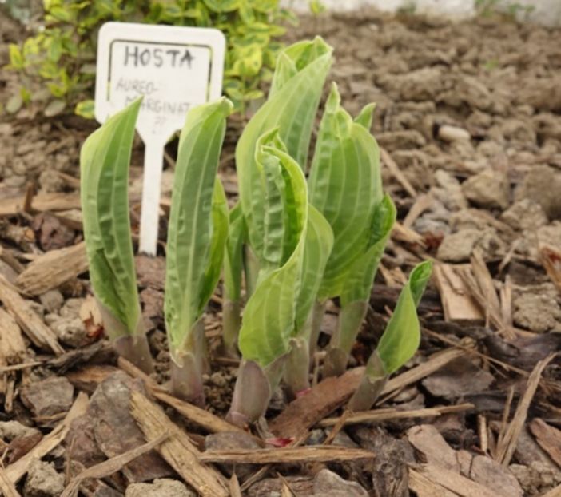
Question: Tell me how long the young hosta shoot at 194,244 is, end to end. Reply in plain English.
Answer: That's around 10.6 cm.

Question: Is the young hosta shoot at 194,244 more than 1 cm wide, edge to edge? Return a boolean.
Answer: True

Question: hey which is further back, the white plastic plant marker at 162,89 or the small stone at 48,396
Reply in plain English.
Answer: The white plastic plant marker sits farther back.

